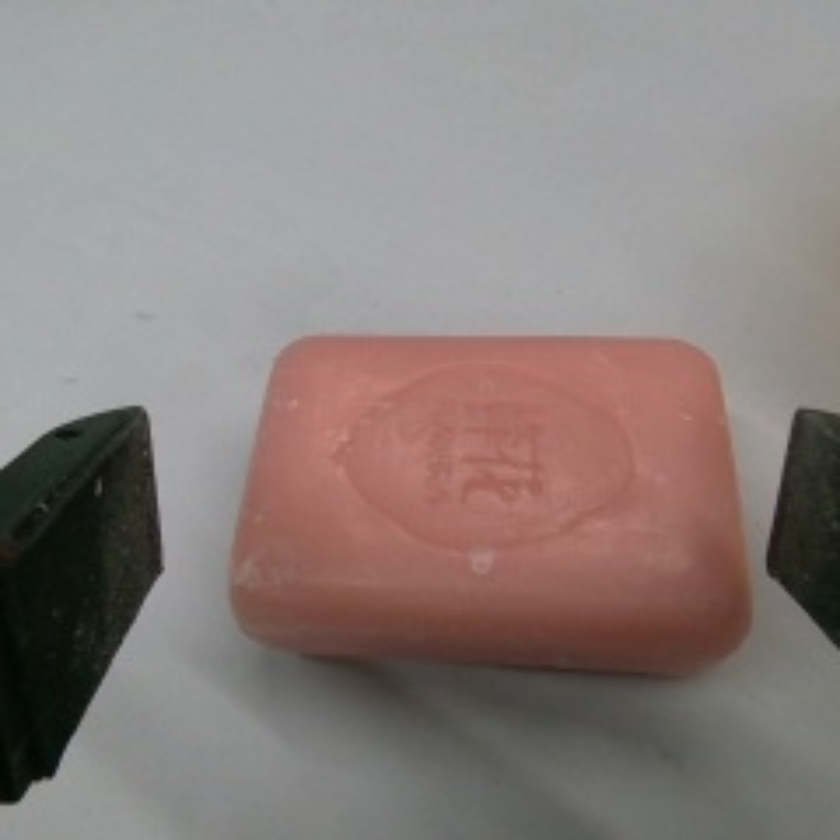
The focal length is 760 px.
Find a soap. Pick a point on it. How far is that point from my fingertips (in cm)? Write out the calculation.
Where the fingertips would meet: at (461, 463), depth ≈ 11.2 cm
Soap: at (484, 502), depth ≈ 11.3 cm
Ahead = object depth − fingertip depth = 11.3 − 11.2 = 0.1 cm
Right of the fingertips ≈ 0.4 cm
Down from the fingertips ≈ 0.6 cm
Straight-line distance = √(ahead² + right² + down²) = √(0.1² + 0.4² + 0.6²) = 0.7 cm
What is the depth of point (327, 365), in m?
0.129
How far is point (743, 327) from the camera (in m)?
0.160
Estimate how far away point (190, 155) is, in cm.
21.1
